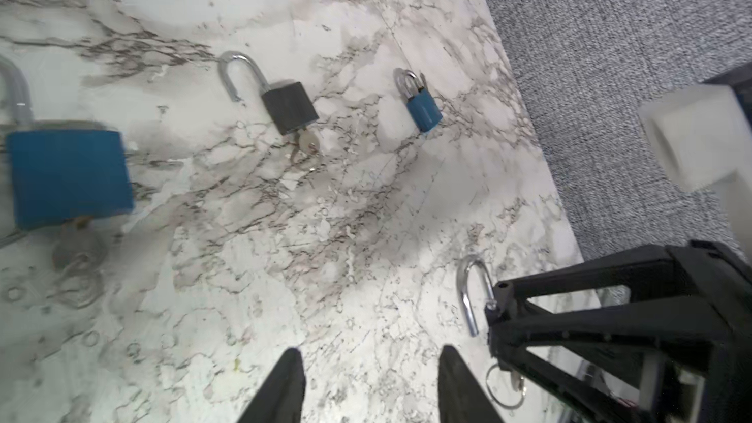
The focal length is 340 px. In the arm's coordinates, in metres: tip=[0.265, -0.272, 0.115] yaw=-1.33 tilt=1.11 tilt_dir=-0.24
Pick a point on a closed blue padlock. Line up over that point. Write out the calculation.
Closed blue padlock: at (423, 109)
Spot straight below the gripper: (212, 363)
Error right in the image ~ 0.164 m
Error up in the image ~ 0.209 m
Image right, in the arm's axes = (cos(yaw), sin(yaw)) = (cos(-1.33), sin(-1.33)) = (0.238, -0.971)
Image up, in the arm's axes = (-sin(yaw), cos(yaw)) = (0.971, 0.238)
Move = error right * image right + error up * image up = 0.164 * (0.238, -0.971) + 0.209 * (0.971, 0.238) = (0.242, -0.110) m
Goal = tip + move = (0.265, -0.272) + (0.242, -0.110) = (0.507, -0.382) m
Distance to move = sqrt(0.242**2 + (-0.110)**2) = 0.266 m
Lined up already (within 0.02 m)? 0.266 >= 0.02, so no
